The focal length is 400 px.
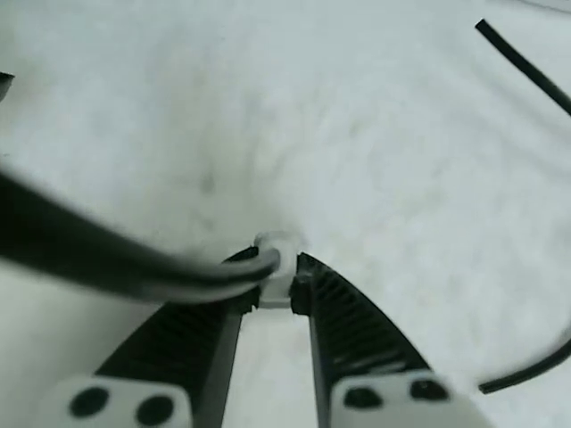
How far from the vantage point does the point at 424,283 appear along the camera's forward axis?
0.600ft

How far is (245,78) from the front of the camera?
21.8cm

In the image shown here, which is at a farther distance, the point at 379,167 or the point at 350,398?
the point at 379,167

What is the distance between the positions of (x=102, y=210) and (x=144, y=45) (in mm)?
97

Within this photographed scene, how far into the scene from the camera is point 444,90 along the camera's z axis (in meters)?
0.213

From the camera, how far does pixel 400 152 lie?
7.98 inches

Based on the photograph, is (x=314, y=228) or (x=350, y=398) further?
(x=314, y=228)

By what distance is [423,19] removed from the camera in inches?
8.97

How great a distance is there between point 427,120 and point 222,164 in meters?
0.107

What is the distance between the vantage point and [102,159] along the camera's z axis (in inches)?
7.94

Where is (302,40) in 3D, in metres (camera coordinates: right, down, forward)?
(0.012, -0.093, 0.225)

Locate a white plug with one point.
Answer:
[275, 243]

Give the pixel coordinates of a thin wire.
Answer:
(522, 65)

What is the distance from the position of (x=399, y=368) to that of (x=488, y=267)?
0.122m

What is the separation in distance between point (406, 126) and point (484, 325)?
101 mm

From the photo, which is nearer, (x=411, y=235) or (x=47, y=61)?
(x=411, y=235)

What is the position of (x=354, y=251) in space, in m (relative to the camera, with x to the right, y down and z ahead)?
(0.034, 0.020, 0.188)

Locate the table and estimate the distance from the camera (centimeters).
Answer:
(375,134), 20.6 centimeters

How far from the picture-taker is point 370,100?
0.212 metres

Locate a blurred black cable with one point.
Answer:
(108, 259)

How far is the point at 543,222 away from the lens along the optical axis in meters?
0.191
